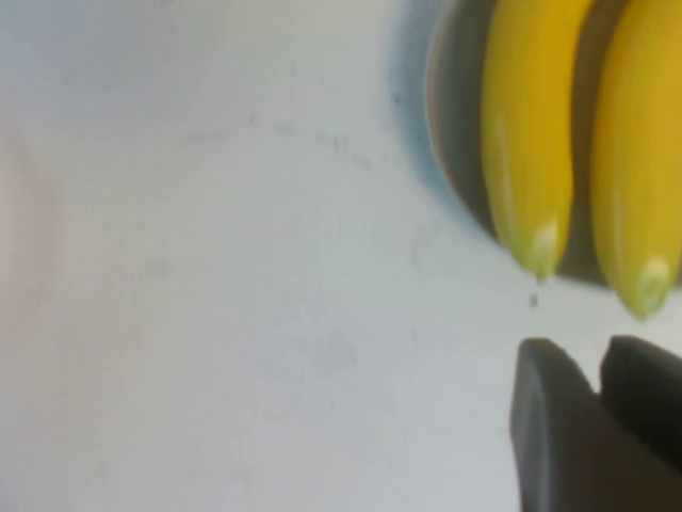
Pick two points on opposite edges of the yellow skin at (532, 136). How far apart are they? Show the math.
Actual size: about 3.6 cm
Opposite edges: (482, 131), (571, 140)
Size in pixels = sqrt((571 - 482)^2 + (140 - 131)^2) = 89 px
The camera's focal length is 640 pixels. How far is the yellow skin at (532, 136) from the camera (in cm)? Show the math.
Depth = focal length * actual size / size in pixels = 640 * 3.6 / 89 = 25.9 cm
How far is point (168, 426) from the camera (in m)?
0.324
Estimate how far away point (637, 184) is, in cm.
24.9
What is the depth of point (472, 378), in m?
0.317
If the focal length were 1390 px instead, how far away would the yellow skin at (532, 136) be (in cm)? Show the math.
Depth = focal length * actual size / size in pixels = 1390 * 3.6 / 89 = 56.2 cm
